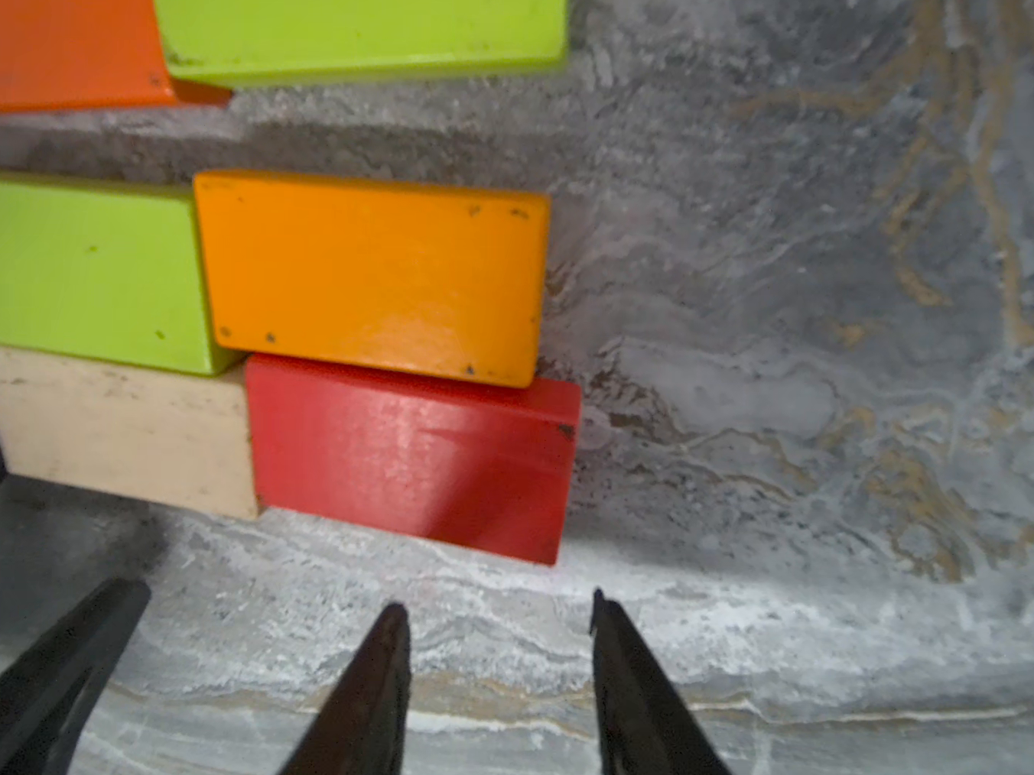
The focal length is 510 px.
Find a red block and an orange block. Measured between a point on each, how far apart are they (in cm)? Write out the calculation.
Red block: pixel (444, 460), depth ≈ 8.9 cm
Orange block: pixel (388, 276), depth ≈ 8.1 cm
Gap across the image ≈ 3.0 cm
Depth gap = 8.9 − 8.1 = 0.8 cm
Distance = √(gap across the image² + depth gap²) = √(3.0² + 0.8²) = 3.1 cm
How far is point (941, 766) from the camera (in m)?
0.113
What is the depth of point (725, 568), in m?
0.106
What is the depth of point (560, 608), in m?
0.116
